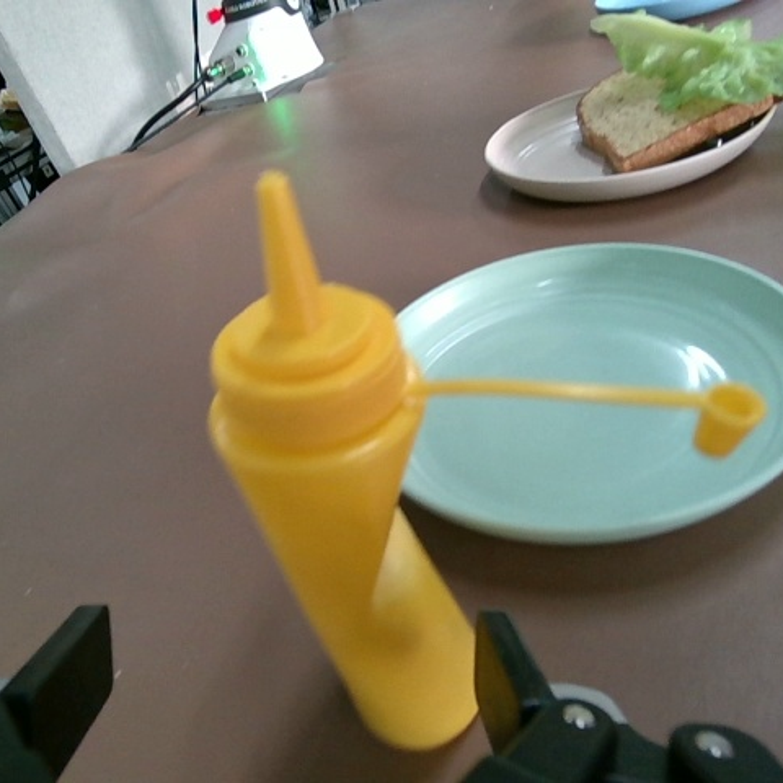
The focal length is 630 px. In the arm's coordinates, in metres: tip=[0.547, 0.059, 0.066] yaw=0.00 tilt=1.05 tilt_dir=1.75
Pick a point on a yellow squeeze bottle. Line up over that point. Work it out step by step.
Yellow squeeze bottle: pixel (328, 490)
Going straight down, the gripper lands at: (369, 732)
Offset right in the picture ~ 0.028 m (as if seen from straight overhead; perspective puts the point's pixel left of the landing spot)
Offset up in the picture ~ -0.015 m (as if seen from straight overhead; perspective puts the point's pixel above the landing spot)
Picture right, in the arm's axes = (cos(yaw), sin(yaw)) = (cos(0.00), sin(0.00)) = (1.000, 0.000)
Picture up, in the arm's axes = (-sin(yaw), cos(yaw)) = (0.000, 1.000)
Move = offset right * picture right + offset up * picture up = 0.028 * (1.000, 0.000) + (-0.015) * (0.000, 1.000) = (0.028, -0.015) m
Target = tip + move = (0.547, 0.059) + (0.028, -0.015) = (0.575, 0.044) m
Length of the move = sqrt(0.028**2 + (-0.015)**2) = 0.032 m
Already lined up (within 0.02 m)? 0.032 >= 0.02, so no
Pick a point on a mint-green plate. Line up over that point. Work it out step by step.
Mint-green plate: pixel (581, 465)
Going straight down, the gripper lands at: (369, 732)
Offset right in the picture ~ 0.095 m
Offset up in the picture ~ 0.091 m
Picture right, in the arm's axes = (cos(yaw), sin(yaw)) = (cos(0.00), sin(0.00)) = (1.000, 0.000)
Picture up, in the arm's axes = (-sin(yaw), cos(yaw)) = (0.000, 1.000)
Move = offset right * picture right + offset up * picture up = 0.095 * (1.000, 0.000) + 0.091 * (0.000, 1.000) = (0.095, 0.091) m
Target = tip + move = (0.547, 0.059) + (0.095, 0.091) = (0.642, 0.150) m
Length of the move = sqrt(0.095**2 + 0.091**2) = 0.132 m
Already lined up (within 0.02 m)? 0.132 >= 0.02, so no
